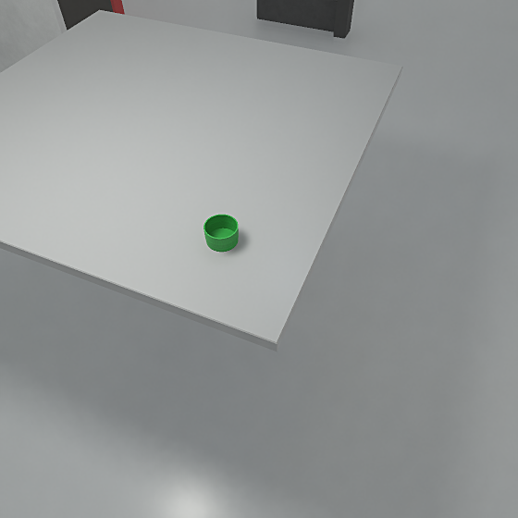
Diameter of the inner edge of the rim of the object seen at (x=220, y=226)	6.2 cm
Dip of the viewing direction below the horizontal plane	50°
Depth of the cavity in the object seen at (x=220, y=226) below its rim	3.6 cm
